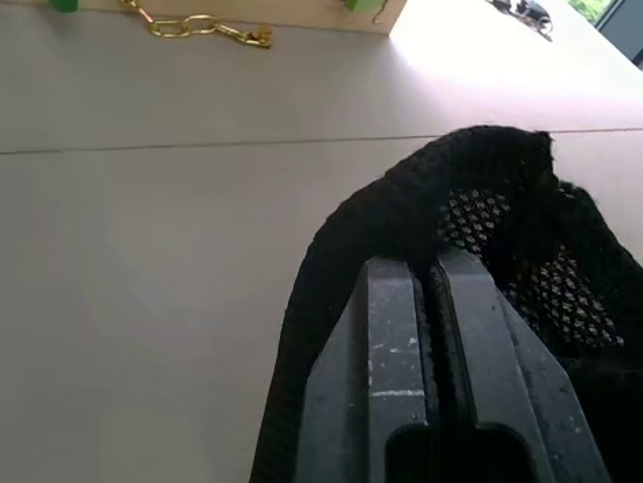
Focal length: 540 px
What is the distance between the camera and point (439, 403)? 0.07 m
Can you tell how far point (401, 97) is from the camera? 0.37 m
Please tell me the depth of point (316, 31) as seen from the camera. 0.37 m
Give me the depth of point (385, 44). 0.41 m
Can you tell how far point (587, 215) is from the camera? 0.12 m
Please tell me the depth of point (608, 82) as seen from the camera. 0.58 m
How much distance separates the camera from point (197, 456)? 0.17 m
